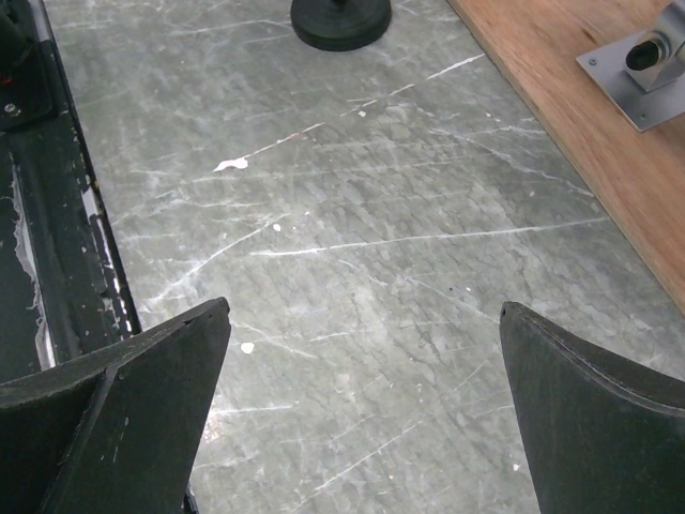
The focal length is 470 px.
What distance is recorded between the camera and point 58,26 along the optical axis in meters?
0.549

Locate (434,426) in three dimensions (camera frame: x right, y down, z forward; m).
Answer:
(0.067, 0.123, 0.333)

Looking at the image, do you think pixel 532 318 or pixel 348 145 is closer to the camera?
pixel 532 318

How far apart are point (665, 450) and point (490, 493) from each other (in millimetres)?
292

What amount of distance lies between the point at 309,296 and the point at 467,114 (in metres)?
0.231

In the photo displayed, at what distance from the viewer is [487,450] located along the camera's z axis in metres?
0.322

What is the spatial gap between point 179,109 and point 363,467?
1.241 feet

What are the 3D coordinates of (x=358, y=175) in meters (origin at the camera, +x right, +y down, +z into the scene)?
(0.015, -0.075, 0.425)

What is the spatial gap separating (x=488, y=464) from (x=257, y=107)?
380 mm

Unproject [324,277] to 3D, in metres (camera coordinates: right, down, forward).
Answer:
(-0.014, 0.017, 0.389)

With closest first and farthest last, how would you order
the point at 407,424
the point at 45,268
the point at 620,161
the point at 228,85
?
the point at 407,424 < the point at 620,161 < the point at 45,268 < the point at 228,85

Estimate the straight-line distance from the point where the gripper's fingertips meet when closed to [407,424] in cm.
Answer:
21.7

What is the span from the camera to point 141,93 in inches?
19.45

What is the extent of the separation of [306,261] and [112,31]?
0.371m

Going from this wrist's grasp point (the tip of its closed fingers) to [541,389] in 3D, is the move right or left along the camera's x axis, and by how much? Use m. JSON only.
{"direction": "right", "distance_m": 0.041}

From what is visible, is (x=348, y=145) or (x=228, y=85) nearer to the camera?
(x=348, y=145)

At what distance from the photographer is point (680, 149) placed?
0.384 metres

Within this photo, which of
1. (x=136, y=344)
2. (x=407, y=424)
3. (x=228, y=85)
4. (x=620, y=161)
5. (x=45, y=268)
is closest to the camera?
(x=136, y=344)

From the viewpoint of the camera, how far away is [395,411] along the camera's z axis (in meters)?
0.340

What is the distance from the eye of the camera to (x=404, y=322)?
36.6 cm

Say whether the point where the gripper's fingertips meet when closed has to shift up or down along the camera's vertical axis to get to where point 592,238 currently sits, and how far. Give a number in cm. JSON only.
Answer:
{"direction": "up", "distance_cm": 3.4}

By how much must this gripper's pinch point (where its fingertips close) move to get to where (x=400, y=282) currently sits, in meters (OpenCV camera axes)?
(0.042, 0.003, 0.230)

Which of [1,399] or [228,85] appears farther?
[228,85]

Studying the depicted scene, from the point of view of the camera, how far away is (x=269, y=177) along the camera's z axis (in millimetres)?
435

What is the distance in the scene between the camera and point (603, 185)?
38.0cm

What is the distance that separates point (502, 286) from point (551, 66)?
23.2 cm

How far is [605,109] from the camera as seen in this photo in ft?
1.343
